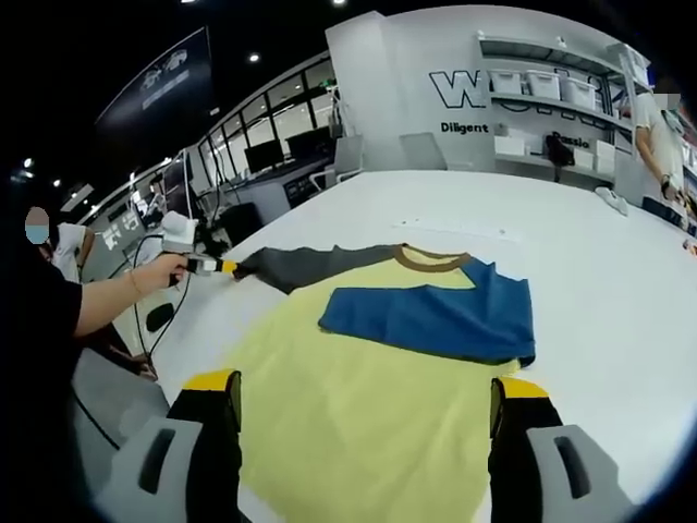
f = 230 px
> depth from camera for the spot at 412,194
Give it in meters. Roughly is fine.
Looks like 0.70m.
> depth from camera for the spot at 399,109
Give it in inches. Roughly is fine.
It's about 82in away.
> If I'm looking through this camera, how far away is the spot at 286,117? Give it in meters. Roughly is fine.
Its depth is about 3.30m.
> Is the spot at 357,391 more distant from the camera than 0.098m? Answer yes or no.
Yes
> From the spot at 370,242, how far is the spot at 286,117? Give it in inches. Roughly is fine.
They're about 164in apart.
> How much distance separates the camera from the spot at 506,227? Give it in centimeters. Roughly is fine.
43cm.
